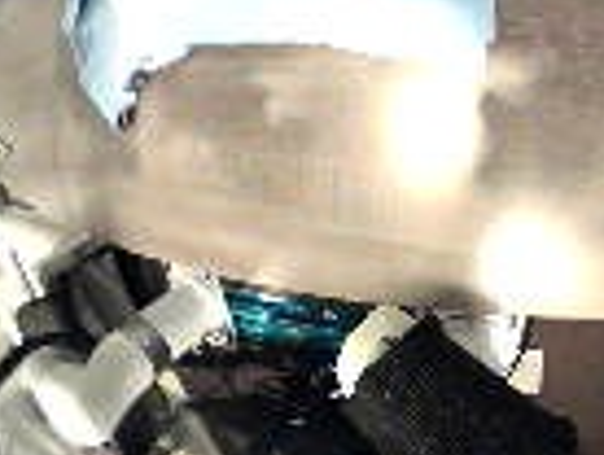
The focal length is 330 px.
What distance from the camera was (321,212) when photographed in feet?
1.03

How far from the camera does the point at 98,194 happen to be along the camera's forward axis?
50.2 cm

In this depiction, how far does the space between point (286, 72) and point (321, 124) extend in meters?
0.06

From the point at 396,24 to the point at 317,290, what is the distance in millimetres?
267

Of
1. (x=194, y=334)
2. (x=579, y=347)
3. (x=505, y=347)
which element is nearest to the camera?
(x=505, y=347)

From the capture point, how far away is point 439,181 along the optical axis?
0.808ft

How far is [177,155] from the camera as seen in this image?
0.38 m

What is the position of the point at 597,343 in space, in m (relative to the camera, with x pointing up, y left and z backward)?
(-0.481, -1.109, -0.902)

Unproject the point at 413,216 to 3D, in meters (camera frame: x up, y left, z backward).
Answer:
(0.009, -0.094, -0.269)

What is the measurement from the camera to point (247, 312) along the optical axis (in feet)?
1.86

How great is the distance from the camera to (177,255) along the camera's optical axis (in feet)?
1.48

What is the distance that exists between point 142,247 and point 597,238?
0.56 metres

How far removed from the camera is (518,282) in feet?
0.80

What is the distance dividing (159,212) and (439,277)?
35.4 centimetres

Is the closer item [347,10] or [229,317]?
[347,10]

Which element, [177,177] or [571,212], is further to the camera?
[177,177]

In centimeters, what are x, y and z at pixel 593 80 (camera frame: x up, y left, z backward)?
(10.6, -19.8, -15.8)

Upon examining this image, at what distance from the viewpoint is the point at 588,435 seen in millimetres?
1056

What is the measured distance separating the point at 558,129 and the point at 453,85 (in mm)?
86

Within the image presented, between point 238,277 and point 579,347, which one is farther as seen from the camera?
point 579,347

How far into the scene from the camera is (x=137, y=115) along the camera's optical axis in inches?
15.38

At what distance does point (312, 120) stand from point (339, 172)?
0.169 feet

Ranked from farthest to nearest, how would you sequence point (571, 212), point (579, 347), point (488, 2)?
point (579, 347) > point (571, 212) > point (488, 2)
